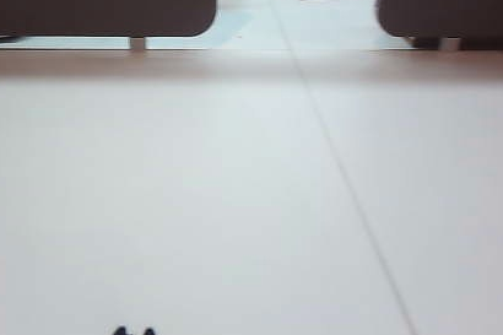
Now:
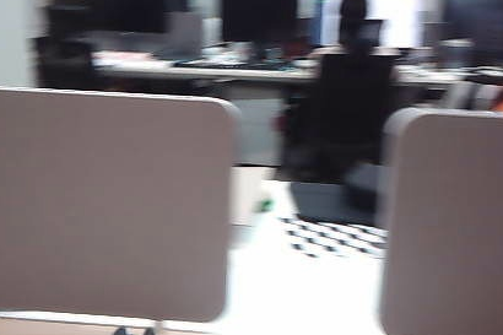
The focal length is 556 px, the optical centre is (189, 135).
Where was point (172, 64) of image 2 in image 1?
out of view
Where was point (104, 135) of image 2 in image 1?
out of view
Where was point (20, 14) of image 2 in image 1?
out of view
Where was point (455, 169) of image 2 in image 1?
out of view
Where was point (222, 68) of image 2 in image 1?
out of view
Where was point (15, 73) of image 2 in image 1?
out of view
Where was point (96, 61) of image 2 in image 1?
out of view
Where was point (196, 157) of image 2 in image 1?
out of view
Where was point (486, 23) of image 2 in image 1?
out of view
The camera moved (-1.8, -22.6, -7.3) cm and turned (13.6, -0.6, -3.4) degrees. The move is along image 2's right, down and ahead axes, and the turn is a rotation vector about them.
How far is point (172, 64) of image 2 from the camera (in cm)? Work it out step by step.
In image 1: out of view, so can't triangulate
Depth ≈ 393.1 cm
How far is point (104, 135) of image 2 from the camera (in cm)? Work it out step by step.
In image 1: out of view, so can't triangulate
Depth ≈ 72.3 cm
